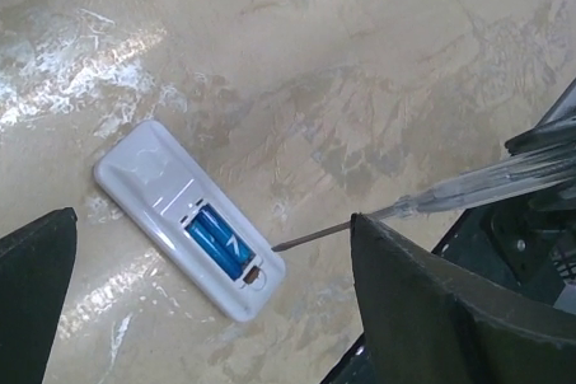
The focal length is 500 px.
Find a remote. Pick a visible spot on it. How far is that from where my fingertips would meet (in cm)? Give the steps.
Where the fingertips would meet: at (210, 222), depth ≈ 14.8 cm
Remote: at (165, 198), depth ≈ 27.6 cm
Forward = object depth − fingertip depth = 27.6 − 14.8 = 12.8 cm
Right of the fingertips ≈ -3.2 cm
Down from the fingertips ≈ 0.8 cm
Total distance = √(forward² + right² + down²) = √(12.8² + (-3.2)² + 0.8²) = 13.2 cm
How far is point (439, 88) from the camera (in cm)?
42.0
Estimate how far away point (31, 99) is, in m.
0.269
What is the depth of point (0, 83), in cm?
26.3
